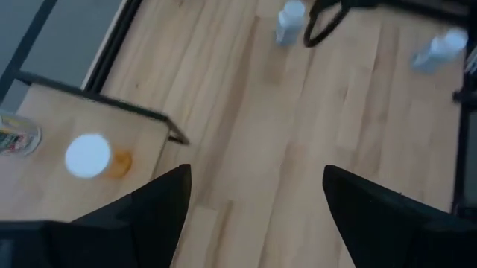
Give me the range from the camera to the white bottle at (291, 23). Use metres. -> 0.454m.
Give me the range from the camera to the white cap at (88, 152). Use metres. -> 0.240m.
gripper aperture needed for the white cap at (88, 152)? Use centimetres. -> I'd put it at 4.5cm.
